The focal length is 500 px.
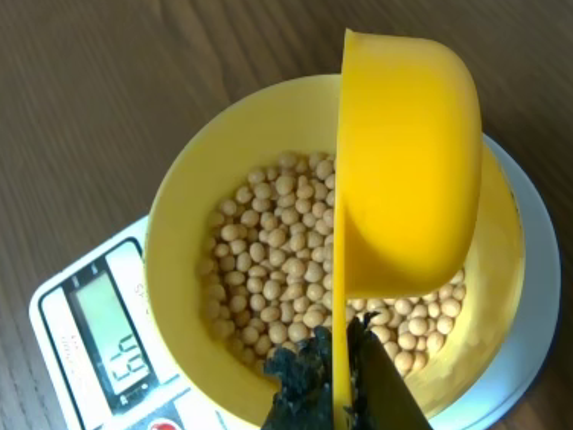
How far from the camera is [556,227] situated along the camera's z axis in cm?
22.4

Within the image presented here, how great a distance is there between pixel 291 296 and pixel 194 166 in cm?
5.9

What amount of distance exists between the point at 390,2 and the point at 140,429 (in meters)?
0.257

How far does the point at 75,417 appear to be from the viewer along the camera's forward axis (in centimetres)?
21.7

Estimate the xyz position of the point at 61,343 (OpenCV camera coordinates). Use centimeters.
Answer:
(-9.9, 5.7, 22.8)

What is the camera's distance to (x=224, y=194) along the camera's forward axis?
0.642 ft

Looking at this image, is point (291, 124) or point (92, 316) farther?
point (92, 316)

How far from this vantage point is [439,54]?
0.104 m

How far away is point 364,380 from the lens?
0.075 metres

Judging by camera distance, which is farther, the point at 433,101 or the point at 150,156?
the point at 150,156

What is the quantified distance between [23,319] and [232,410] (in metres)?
0.159

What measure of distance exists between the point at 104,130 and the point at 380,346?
0.242 metres

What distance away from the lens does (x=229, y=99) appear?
279 millimetres

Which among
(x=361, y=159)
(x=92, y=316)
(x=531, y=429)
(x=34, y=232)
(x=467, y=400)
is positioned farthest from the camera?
(x=34, y=232)

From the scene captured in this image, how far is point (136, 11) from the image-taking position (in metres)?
0.313

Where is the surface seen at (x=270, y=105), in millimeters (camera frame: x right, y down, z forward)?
(-5, -40, 180)

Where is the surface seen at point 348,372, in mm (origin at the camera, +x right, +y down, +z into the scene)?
(9, 23, 72)

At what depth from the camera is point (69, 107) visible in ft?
0.967

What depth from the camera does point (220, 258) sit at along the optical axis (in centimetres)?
19.0

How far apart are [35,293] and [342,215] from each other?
19.9 cm

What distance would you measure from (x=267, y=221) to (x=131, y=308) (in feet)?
0.253

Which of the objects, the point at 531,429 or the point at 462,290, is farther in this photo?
the point at 531,429

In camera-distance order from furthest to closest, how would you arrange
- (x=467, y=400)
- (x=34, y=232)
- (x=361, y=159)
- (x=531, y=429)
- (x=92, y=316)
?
(x=34, y=232), (x=92, y=316), (x=531, y=429), (x=467, y=400), (x=361, y=159)
